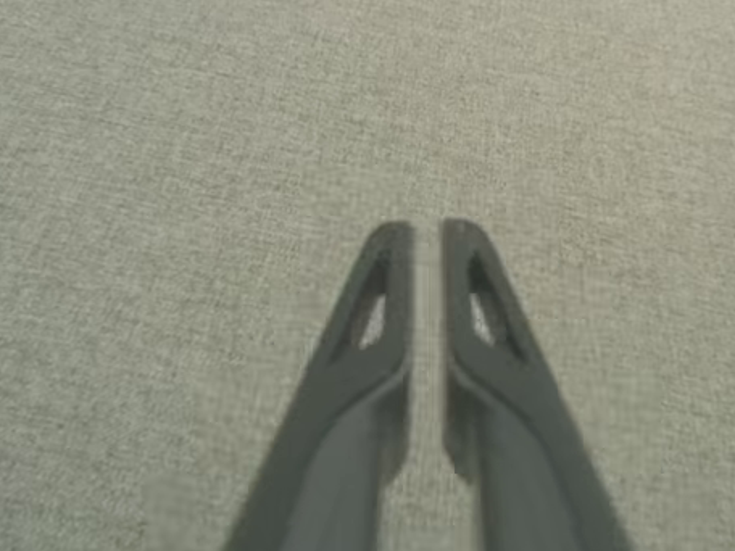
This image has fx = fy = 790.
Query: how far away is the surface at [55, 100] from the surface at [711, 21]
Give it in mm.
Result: 240
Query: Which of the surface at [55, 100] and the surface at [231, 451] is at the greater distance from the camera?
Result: surface at [55, 100]
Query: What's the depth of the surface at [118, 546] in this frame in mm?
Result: 154
